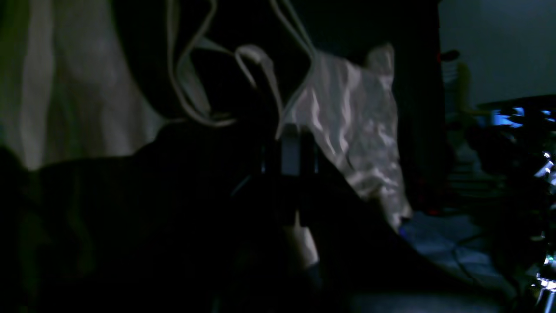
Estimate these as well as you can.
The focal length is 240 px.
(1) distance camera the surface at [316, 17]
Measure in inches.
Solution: 9.9 inches.
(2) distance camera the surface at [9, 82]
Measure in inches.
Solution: 3.8 inches.
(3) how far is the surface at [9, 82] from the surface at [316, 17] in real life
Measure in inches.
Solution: 9.7 inches.
